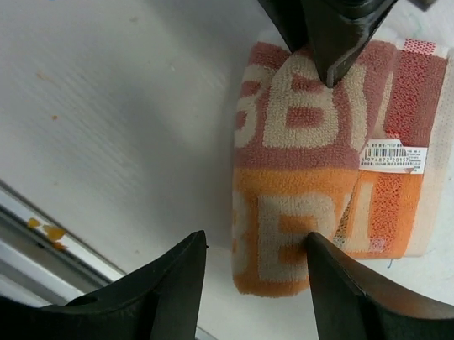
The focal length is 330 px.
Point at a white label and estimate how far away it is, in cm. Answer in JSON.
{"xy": [382, 155], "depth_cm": 18.1}
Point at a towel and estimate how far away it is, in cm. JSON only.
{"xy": [303, 132], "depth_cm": 14.1}
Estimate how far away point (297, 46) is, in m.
0.138
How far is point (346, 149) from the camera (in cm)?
14.6
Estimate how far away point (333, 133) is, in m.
0.143
